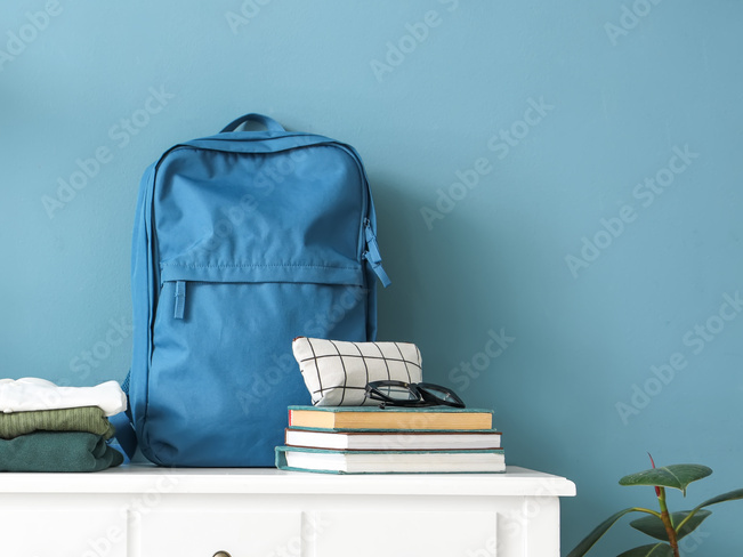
How far from the camera would you say the hardcover book near (390, 460) is, in metres? 1.53 metres
How far from the camera would you say the stack of books near (390, 440) is, in metres? 1.53 metres
How far from the camera would you say the checkered pencil case near (353, 368) is, in metres? 1.60 metres
How far from the camera would you say the blue backpack near (242, 285) is, in metres? 1.67 metres
How far from the camera would you say the spot at (234, 11) is, in metres? 1.84 metres
How far from the camera would you say the spot at (339, 209) is, in metres? 1.70 metres
